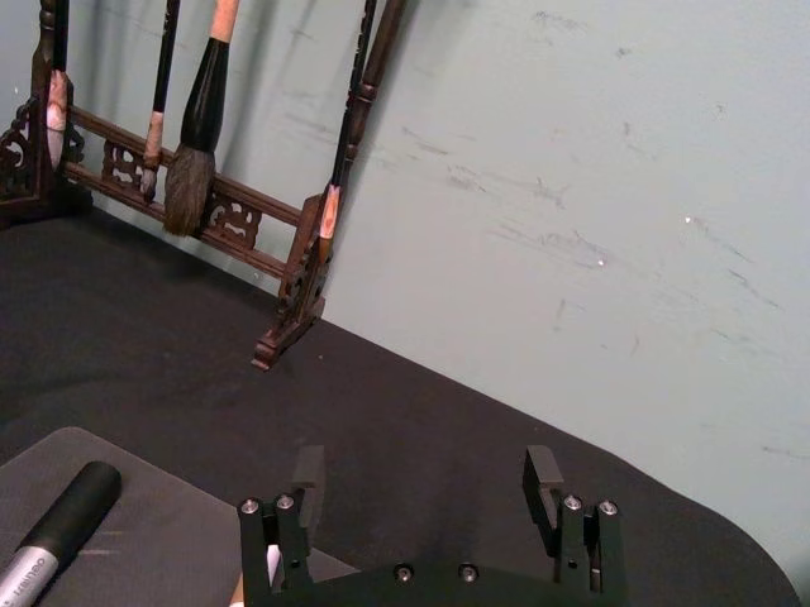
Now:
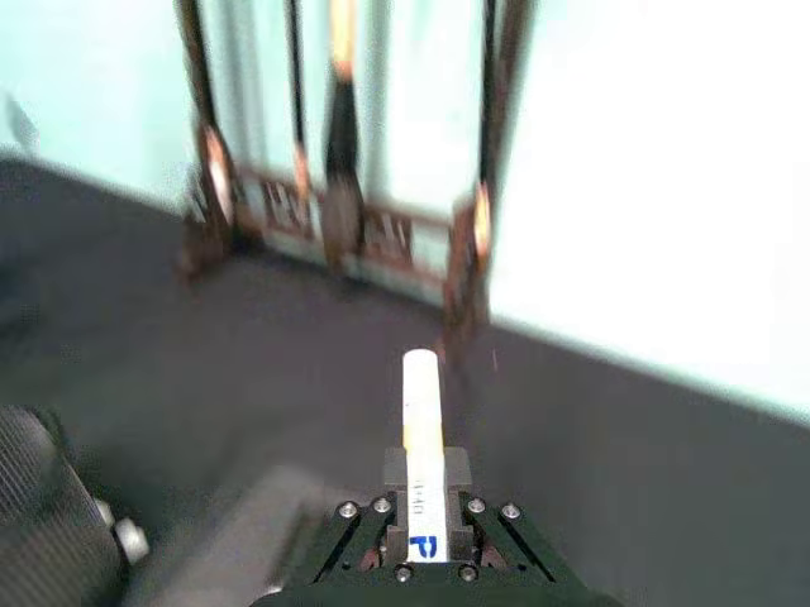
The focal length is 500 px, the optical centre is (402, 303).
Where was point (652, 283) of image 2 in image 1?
[467, 301]
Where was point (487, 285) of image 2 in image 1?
[325, 286]
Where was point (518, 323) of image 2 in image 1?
[348, 325]
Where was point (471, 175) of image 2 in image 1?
[326, 176]
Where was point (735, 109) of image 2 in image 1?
[543, 165]
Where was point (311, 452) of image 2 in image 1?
[112, 413]
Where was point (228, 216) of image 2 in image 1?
[55, 162]
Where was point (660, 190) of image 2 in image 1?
[482, 220]
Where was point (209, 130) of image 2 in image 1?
[52, 64]
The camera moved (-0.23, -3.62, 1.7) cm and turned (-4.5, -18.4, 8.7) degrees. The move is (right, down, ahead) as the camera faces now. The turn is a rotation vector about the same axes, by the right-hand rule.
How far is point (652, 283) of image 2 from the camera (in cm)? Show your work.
In image 1: (467, 301)
Lens distortion: small
With the camera's turn undone = (467, 301) rotated by (4.5, 18.4, -8.7) degrees = (639, 235)
Disparity in y = 235 - 283 = -48 px
Pixels from centre = 235 - 303 = -68 px
Depth = (focal length · move down - pixels from centre · move ahead) / disparity = (500 · (-3.62) - (-68) · 1.7) / (-48) = (-1810 - (-115.6)) / (-48) = -1694.4 / (-48) = 35.3 cm
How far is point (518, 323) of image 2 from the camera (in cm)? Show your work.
In image 1: (348, 325)
Lens distortion: small
With the camera's turn undone = (348, 325) rotated by (4.5, 18.4, -8.7) degrees = (511, 281)
Disparity in y = 281 - 323 = -42 px
Pixels from centre = 281 - 303 = -22 px
Depth = (focal length · move down - pixels from centre · move ahead) / disparity = (500 · (-3.62) - (-22) · 1.7) / (-42) = (-1810 - (-37.4)) / (-42) = -1772.6 / (-42) = 42.2 cm
